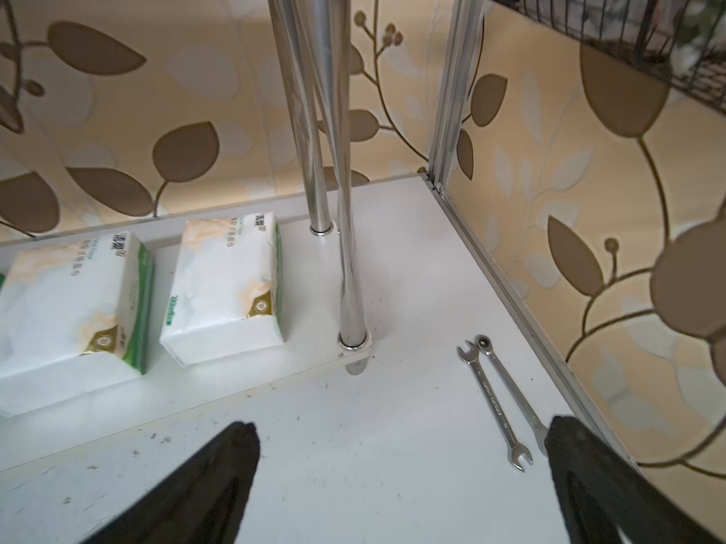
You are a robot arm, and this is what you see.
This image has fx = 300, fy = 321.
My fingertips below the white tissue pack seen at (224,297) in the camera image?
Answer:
Yes.
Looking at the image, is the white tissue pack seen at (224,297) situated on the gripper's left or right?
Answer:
The white tissue pack seen at (224,297) is positioned to the gripper's left.
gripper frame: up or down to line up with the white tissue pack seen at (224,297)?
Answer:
In the end effector's frame, pointing straight at the white tissue pack seen at (224,297) requires the gripper to move down.
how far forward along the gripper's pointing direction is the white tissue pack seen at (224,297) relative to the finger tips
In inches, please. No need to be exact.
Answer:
Along the tool axis, the white tissue pack seen at (224,297) sits beyond the tool tip by 7 in.
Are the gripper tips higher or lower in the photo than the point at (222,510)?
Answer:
The gripper tips are higher in the photo.
